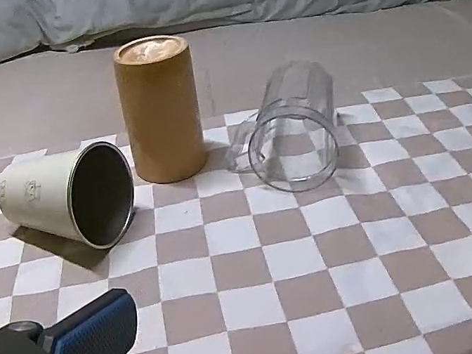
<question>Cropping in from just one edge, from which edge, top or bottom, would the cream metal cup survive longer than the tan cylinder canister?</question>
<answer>top</answer>
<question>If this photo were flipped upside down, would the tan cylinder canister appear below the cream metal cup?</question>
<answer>yes</answer>
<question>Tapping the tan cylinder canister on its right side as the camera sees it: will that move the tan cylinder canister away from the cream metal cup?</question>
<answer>no</answer>
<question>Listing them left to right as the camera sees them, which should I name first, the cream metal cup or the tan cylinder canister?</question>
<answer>the cream metal cup</answer>
